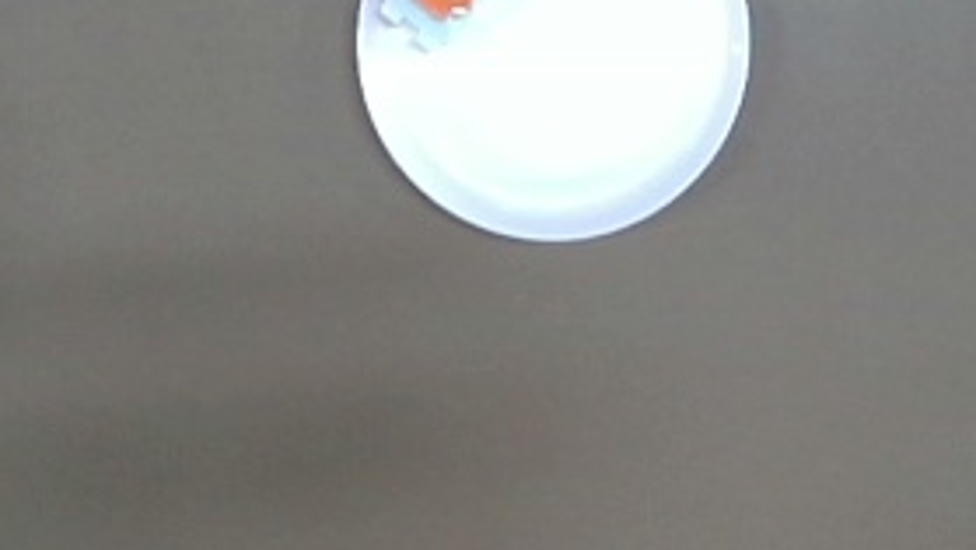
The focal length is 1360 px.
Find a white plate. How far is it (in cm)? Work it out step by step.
Pixel: (578, 99)
Opposite edges: (358, 43), (746, 43)
Apparent size = 746 − 358 = 388 px
Physical size ≈ 18.3 cm
Depth = focal length × physical size / apparent size = 1360 × 18.3 / 388 = 64.1 cm
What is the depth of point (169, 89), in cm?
65.5
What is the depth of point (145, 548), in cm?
68.0
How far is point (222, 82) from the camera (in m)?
0.655
